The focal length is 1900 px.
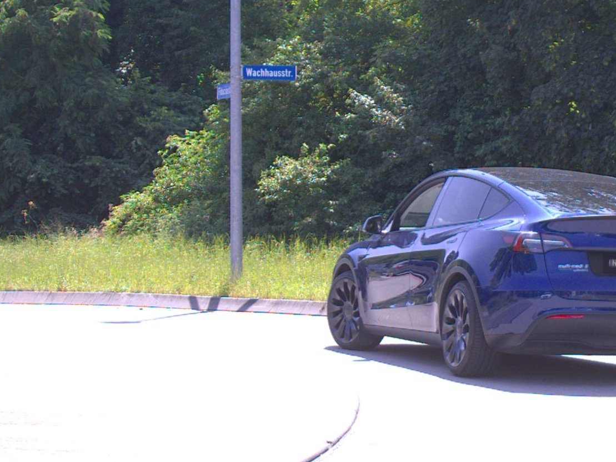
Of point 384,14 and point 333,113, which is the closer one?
point 333,113

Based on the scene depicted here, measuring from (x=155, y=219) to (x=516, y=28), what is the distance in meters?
9.17

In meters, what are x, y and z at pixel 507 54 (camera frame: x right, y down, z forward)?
(3.73, -3.29, 35.48)

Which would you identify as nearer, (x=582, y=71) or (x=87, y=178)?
(x=582, y=71)

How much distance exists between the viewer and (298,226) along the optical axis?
3716cm

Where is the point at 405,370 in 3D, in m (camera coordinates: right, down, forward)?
(0.77, 1.09, 15.03)

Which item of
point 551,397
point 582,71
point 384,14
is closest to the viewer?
point 551,397

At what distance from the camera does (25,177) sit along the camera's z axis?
47.7m

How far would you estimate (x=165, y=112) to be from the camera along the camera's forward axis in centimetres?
4958

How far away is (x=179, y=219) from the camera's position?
39165 millimetres

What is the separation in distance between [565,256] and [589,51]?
21317 millimetres

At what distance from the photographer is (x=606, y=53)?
33905 millimetres

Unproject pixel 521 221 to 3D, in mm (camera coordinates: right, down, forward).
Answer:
(1564, -70, 13914)

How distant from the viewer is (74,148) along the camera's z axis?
4839 cm

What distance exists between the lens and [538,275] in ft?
43.8

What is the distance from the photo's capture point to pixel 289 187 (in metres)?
35.9

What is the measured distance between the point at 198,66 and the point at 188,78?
762 mm

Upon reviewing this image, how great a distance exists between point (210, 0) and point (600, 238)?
131 feet

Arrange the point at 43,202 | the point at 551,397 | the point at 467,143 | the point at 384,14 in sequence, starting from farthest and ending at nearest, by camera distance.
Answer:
the point at 43,202 → the point at 384,14 → the point at 467,143 → the point at 551,397

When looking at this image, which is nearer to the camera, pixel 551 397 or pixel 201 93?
pixel 551 397

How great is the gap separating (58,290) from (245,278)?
9.29ft

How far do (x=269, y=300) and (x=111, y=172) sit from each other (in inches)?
959

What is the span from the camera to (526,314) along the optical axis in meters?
13.4
